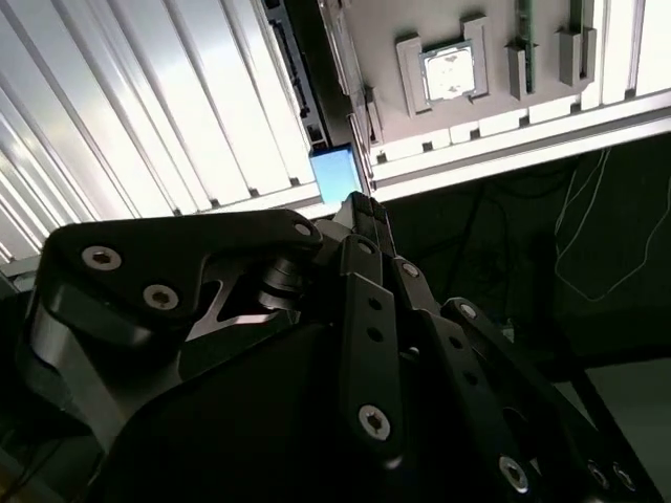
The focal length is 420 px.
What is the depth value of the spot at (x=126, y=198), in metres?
about 0.388 metres
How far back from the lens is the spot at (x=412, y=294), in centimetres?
about 11.6 centimetres
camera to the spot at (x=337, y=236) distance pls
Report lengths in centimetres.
about 13.6 centimetres
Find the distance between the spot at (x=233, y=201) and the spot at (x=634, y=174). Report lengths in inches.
about 52.9 inches
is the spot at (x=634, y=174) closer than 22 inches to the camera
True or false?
false
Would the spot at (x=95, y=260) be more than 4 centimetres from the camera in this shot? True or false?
true
